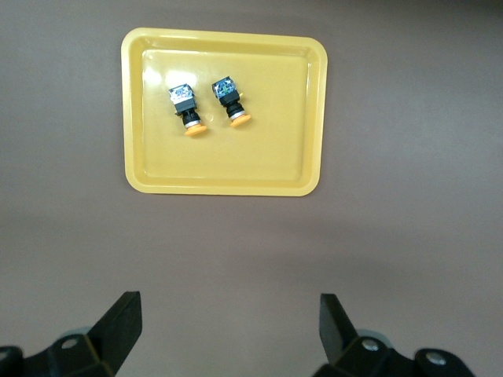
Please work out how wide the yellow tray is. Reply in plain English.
The yellow tray is approximately 34.1 centimetres in width.
